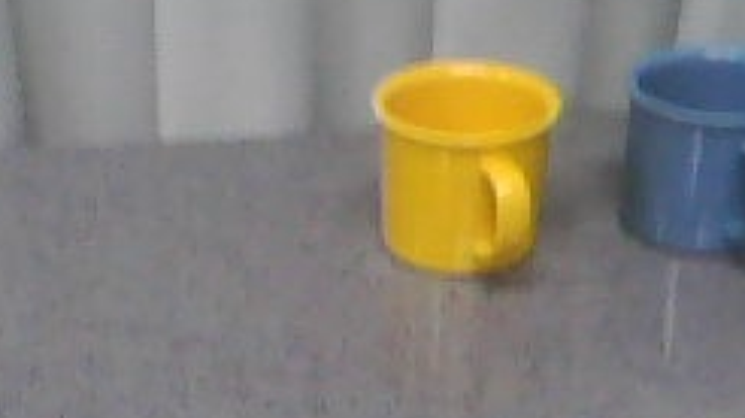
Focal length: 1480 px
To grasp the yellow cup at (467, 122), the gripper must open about 6.9 centimetres.
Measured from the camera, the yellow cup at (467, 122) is 64.1 centimetres away.
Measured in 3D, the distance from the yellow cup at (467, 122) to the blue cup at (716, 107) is 10.6 centimetres.
